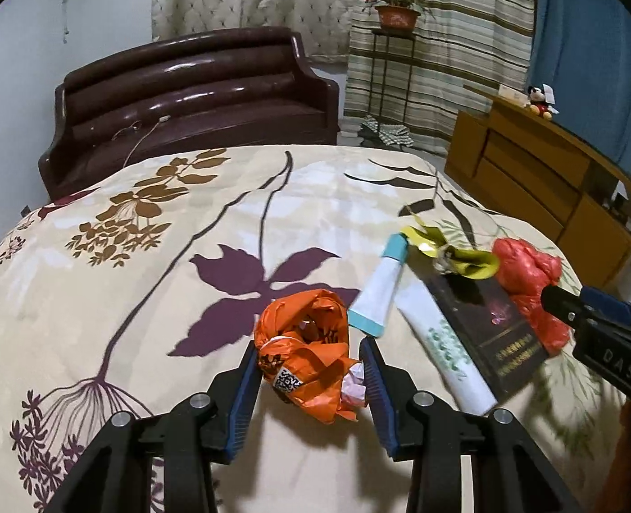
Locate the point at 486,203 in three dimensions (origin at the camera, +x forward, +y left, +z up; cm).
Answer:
(142.0, -102.5, 33.5)

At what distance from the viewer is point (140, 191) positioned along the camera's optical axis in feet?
0.959

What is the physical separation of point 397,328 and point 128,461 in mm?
153

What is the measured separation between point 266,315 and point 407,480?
10.6 cm

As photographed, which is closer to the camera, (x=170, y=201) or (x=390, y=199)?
(x=170, y=201)

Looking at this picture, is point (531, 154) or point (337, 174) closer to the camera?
point (337, 174)

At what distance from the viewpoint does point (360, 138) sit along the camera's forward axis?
6.946ft

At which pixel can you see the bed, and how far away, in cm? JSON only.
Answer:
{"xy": [126, 256], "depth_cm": 20.0}

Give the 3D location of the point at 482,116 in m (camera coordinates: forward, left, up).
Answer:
(1.437, -1.117, 0.969)

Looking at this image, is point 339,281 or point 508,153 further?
point 508,153

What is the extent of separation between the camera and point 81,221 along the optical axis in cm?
24.0

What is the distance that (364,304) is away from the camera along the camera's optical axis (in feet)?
0.546

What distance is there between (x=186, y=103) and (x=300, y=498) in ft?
6.560

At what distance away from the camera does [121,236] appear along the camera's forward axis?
0.717 feet

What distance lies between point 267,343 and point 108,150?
171.3 centimetres

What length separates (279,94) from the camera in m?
1.774

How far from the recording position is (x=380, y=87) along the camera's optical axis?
5.733 ft

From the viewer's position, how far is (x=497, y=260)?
0.466ft

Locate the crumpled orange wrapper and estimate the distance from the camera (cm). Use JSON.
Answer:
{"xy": [306, 337], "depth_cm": 10.9}
